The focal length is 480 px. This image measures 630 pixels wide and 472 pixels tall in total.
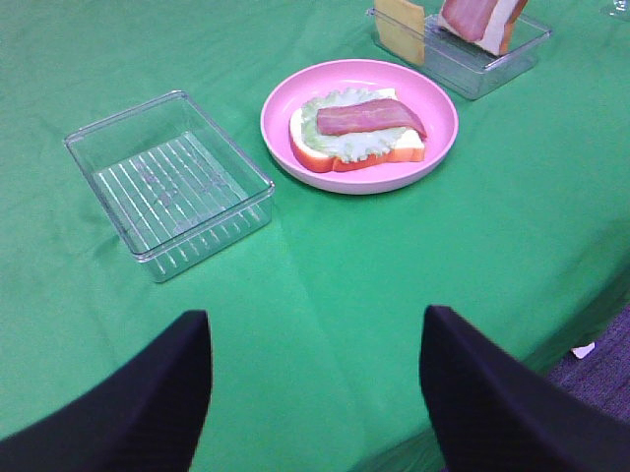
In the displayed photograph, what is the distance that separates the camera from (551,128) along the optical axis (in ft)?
1.801

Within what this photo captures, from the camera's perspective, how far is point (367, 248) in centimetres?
44.7

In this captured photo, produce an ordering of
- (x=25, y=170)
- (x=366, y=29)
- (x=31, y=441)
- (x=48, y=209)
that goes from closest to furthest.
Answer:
(x=31, y=441), (x=48, y=209), (x=25, y=170), (x=366, y=29)

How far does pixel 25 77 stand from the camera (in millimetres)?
646

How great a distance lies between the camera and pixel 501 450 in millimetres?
77

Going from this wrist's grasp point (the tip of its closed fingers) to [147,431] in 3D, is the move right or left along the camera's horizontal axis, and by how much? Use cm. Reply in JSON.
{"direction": "left", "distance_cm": 2.6}

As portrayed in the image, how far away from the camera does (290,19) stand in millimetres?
730

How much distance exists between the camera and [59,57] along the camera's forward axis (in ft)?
2.222

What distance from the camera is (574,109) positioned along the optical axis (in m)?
0.570

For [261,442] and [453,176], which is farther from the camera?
[453,176]

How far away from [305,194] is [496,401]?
16.55 inches

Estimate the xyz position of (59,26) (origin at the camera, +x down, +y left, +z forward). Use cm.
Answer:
(-28.3, 38.0, 73.6)

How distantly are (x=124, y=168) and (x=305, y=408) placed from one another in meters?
0.322

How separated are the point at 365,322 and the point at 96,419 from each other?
340mm

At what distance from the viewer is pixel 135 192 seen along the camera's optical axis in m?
0.501

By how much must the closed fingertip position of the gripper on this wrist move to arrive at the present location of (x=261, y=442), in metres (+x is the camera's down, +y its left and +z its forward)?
(0.127, 0.036, 0.220)

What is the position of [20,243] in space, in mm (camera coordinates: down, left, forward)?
(27, 276, 463)

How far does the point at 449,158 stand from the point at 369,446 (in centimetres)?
30.6

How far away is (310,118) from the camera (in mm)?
532

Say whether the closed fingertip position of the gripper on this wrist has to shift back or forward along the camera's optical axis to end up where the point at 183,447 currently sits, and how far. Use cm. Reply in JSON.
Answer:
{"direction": "back", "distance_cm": 2.2}

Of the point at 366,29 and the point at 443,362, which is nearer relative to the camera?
the point at 443,362

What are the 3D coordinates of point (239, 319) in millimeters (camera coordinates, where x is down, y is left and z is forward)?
(87, 61, 404)

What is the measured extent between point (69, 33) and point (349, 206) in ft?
1.732

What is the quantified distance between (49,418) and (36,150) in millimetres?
556

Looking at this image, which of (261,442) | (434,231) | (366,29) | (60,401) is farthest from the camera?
(366,29)

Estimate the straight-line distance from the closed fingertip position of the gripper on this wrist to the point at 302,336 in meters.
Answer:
0.279

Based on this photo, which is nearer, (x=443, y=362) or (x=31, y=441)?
(x=31, y=441)
